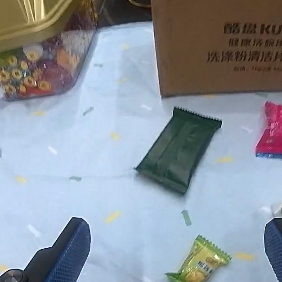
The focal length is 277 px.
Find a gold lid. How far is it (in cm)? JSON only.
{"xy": [37, 23], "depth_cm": 25.8}
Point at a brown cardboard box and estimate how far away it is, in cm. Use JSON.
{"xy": [255, 28], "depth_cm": 25.0}
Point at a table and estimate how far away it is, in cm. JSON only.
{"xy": [10, 194], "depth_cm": 23.7}
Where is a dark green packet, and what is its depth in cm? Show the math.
Pixel: (178, 149)
Endpoints: (158, 136), (201, 159)
Size in pixels = sqrt((201 - 158)^2 + (159 - 136)^2) = 49 px
Physical size ≈ 4.6 cm
Depth = focal length * physical size / size in pixels = 277 * 4.6 / 49 = 26.0 cm
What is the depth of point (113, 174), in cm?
25.2
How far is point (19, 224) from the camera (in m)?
0.218
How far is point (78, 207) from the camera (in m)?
0.229
